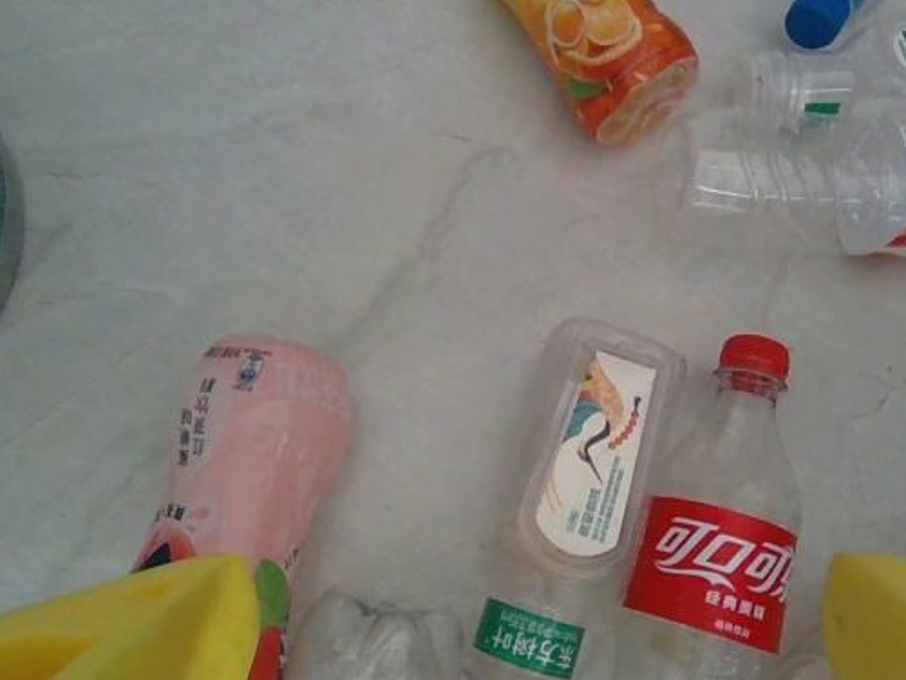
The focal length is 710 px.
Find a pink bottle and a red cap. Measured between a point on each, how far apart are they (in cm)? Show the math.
Pink bottle: pixel (261, 445), depth ≈ 25.3 cm
Red cap: pixel (758, 355), depth ≈ 30.7 cm
Gap across the image ≈ 19.7 cm
Depth gap = 30.7 - 25.3 = 5.4 cm
Straight-line distance = √(gap across the image² + depth gap²) = √(19.7² + 5.4²) = 20.4 cm
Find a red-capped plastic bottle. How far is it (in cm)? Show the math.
Location: (698, 635)
Opposite edges: (645, 538), (791, 563)
Span in the image = √((791 - 645)² + (563 - 538)²) = 148 px
Real span ≈ 5.6 cm
Depth = focal length × real span / span in the image = 710 × 5.6 / 148 = 26.9 cm
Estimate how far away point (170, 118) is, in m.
0.347
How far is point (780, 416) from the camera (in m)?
0.347
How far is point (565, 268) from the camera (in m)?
0.354
